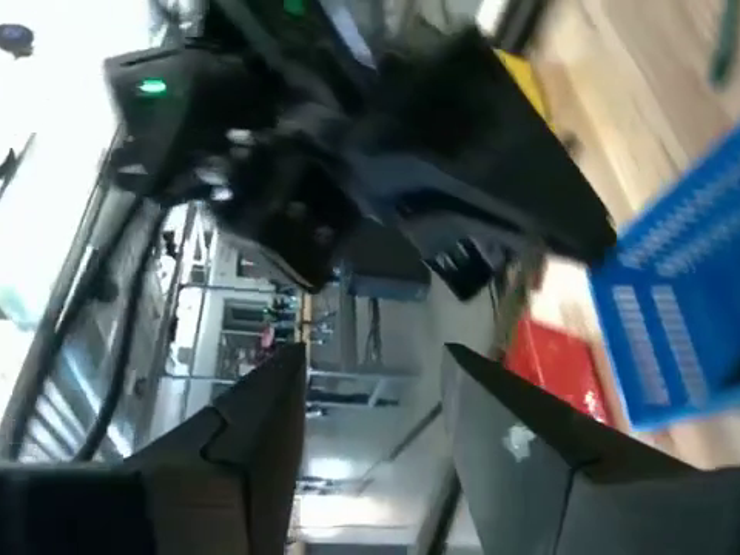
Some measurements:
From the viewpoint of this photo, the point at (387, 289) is 3.52 m away.
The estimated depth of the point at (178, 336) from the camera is 4.15 m.
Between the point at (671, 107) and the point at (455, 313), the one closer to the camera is the point at (671, 107).
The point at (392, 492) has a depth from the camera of 3.71 m.
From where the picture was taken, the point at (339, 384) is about 4.11 m away.
